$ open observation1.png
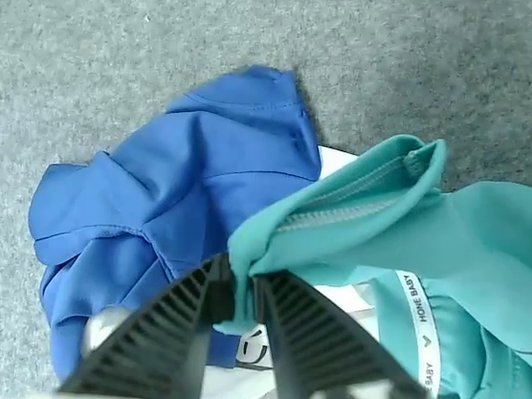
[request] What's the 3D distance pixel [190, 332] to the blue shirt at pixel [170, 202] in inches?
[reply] Approximately 6.0in.
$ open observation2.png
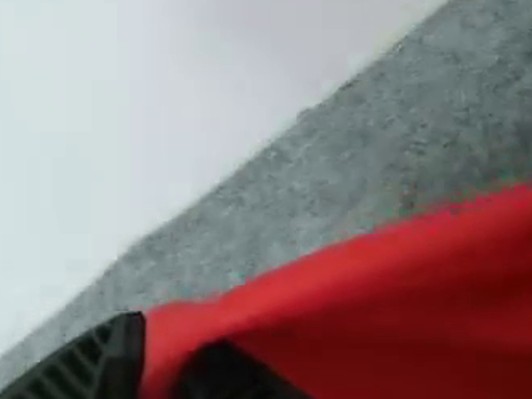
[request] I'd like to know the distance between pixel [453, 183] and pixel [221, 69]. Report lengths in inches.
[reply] Approximately 4.3in.
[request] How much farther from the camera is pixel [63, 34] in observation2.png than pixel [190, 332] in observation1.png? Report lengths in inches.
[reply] 7.3in.
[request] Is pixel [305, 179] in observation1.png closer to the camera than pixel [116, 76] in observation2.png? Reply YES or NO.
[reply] YES.
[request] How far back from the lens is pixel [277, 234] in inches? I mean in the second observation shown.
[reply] Approximately 13.1in.
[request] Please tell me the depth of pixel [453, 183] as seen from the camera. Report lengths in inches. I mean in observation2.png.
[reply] Approximately 11.9in.
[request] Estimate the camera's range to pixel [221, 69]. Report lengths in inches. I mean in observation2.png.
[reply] Approximately 12.7in.
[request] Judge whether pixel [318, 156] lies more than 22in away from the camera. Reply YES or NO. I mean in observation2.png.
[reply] NO.
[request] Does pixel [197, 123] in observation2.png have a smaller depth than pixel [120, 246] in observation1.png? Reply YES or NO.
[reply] NO.
